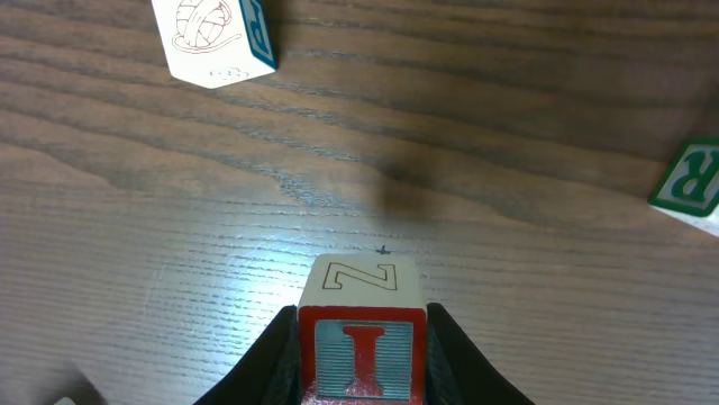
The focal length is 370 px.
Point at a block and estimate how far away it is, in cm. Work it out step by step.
Pixel: (363, 309)
Edges: (299, 329), (426, 329)
Size in the image = 426 - 299 = 127 px
Actual size: about 2.8 cm
Distance = focal length * actual size / size in the image = 370 * 2.8 / 127 = 8.2 cm
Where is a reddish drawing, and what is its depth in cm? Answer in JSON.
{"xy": [338, 269], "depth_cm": 10.0}
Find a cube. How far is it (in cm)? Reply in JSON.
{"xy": [685, 197], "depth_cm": 12.8}
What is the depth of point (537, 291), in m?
0.155
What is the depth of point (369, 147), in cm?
15.3
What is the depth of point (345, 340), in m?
0.082
